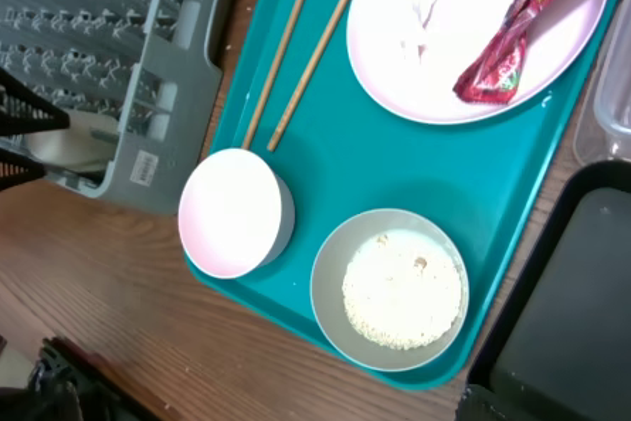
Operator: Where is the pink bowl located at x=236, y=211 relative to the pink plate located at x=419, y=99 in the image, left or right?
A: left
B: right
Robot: A: left
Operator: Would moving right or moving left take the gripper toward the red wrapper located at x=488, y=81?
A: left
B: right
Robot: B: right
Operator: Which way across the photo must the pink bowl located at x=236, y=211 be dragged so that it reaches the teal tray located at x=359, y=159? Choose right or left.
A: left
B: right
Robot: B: right
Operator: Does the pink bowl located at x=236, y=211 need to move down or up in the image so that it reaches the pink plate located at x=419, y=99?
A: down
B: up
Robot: B: up
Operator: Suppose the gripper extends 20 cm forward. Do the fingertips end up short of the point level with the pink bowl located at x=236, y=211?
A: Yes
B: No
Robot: A: Yes
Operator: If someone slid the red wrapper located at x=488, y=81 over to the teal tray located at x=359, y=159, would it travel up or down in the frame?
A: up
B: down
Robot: B: down
